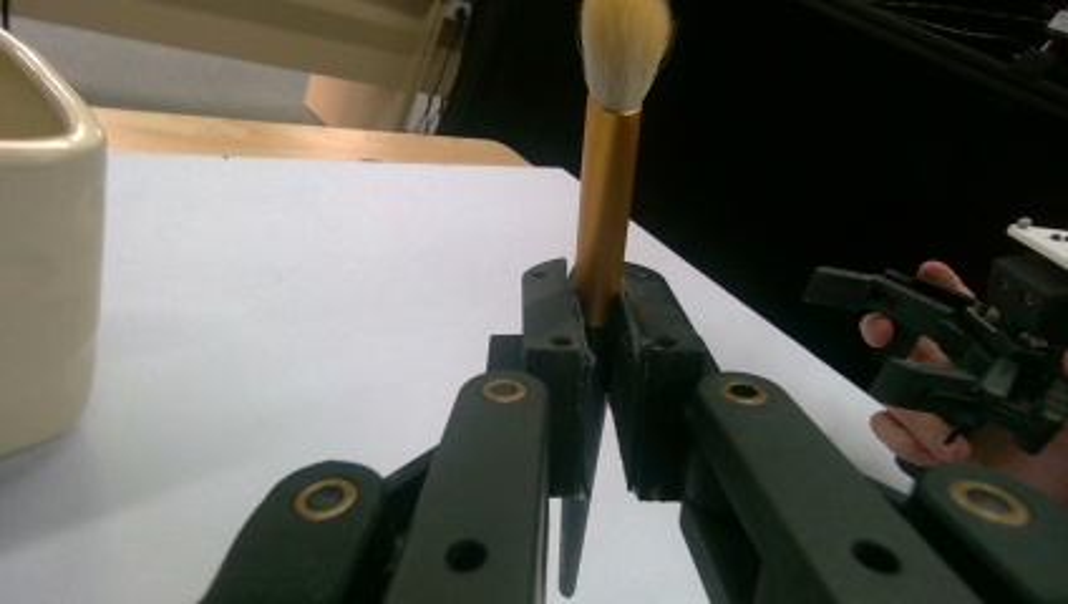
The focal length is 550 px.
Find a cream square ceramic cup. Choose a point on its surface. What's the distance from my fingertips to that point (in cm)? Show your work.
Where the fingertips would meet: pixel (582, 311), depth ~ 11.2 cm
Cream square ceramic cup: pixel (54, 149), depth ~ 12.6 cm
Forward = object depth - fingertip depth = 12.6 - 11.2 = 1.4 cm
Right of the fingertips ~ -12.1 cm
Down from the fingertips ~ -3.7 cm
Total distance = sqrt(forward**2 + right**2 + down**2) = sqrt(1.4**2 + (-12.1)**2 + (-3.7)**2) = 12.7 cm
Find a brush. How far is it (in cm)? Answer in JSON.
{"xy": [628, 28], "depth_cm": 7.7}
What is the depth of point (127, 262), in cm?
25.7
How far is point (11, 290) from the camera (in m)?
0.134
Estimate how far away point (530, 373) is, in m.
0.082
